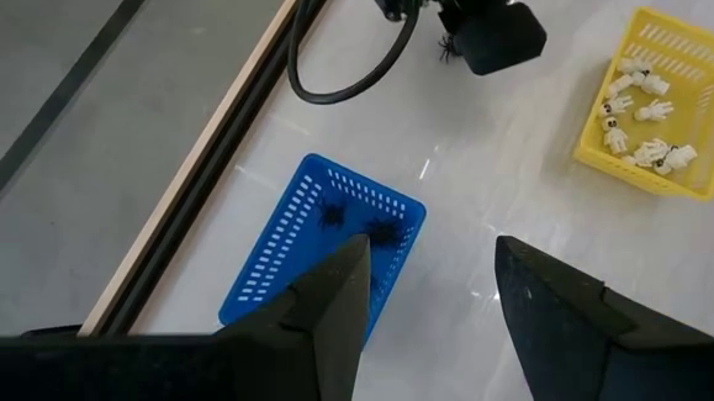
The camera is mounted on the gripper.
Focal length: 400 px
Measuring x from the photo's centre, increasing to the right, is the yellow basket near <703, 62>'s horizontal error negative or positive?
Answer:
positive
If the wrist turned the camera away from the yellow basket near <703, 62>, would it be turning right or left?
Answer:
left
